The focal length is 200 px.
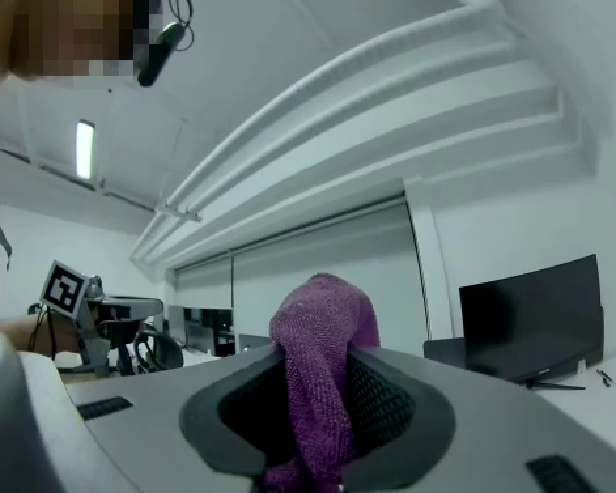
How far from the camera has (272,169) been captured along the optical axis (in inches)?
54.92

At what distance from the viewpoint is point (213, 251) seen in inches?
82.06

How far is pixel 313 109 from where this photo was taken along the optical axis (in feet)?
4.504

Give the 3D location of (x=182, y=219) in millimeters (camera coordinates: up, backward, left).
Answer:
(248, -1662, 1158)

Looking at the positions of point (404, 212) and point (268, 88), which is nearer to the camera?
point (404, 212)

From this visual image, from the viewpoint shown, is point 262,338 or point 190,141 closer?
point 262,338

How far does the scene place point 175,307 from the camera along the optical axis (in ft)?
5.850

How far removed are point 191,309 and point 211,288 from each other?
587 mm

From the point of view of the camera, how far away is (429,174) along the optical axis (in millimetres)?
863

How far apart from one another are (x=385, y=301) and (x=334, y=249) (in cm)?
48.1

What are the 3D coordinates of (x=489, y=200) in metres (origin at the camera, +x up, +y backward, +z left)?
(0.205, -0.679, -0.817)

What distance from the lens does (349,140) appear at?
1033 mm

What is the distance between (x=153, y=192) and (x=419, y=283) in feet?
14.543

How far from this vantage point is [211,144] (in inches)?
90.50

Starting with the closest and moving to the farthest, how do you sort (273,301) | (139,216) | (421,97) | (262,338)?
(421,97)
(262,338)
(273,301)
(139,216)

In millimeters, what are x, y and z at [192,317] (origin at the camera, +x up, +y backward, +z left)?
(-921, -2334, 1506)

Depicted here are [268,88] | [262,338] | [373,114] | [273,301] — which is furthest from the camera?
[268,88]

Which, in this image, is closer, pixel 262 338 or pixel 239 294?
pixel 262 338

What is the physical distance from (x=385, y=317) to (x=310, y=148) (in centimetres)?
113.9

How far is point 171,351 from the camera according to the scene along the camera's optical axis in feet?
1.937

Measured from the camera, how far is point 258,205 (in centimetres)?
156.6

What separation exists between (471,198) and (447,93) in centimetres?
56.7

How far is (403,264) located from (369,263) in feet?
0.677
